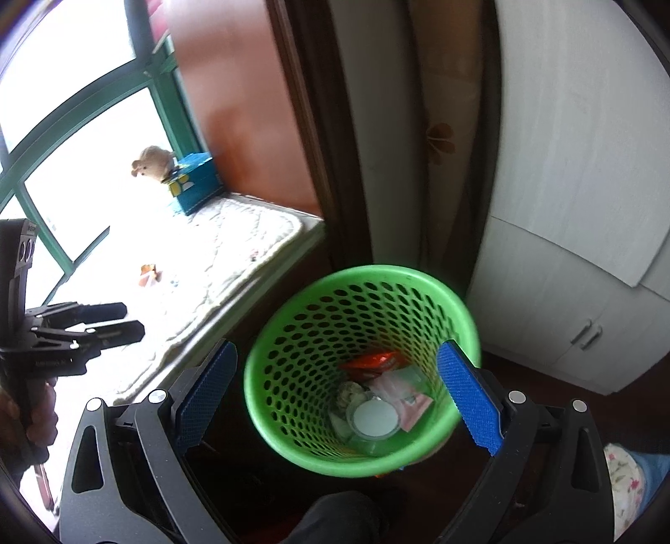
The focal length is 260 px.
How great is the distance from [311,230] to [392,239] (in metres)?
0.262

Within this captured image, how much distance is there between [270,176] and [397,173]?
25.8 centimetres

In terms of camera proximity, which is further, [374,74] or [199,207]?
[199,207]

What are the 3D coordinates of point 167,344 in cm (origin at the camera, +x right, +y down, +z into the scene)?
(-20.8, 9.1, 25.7)

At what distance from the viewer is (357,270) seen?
0.367 meters

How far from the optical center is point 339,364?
445mm

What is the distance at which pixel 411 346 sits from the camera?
1.361ft

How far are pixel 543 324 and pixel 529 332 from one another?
56mm

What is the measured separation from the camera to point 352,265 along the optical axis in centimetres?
46.6

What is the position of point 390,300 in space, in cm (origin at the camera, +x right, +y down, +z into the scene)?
(7.8, 4.5, 37.5)

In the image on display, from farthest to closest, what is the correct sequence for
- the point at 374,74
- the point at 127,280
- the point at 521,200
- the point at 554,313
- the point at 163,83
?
the point at 163,83, the point at 554,313, the point at 127,280, the point at 521,200, the point at 374,74

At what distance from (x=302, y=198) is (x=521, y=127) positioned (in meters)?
0.363

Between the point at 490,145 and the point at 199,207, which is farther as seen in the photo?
the point at 199,207

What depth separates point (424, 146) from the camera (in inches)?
19.78

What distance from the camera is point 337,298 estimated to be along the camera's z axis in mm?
383

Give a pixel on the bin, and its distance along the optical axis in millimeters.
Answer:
(465, 318), 253 millimeters

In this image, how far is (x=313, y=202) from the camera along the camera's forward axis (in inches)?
14.21

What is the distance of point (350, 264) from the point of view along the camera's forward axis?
0.457 metres
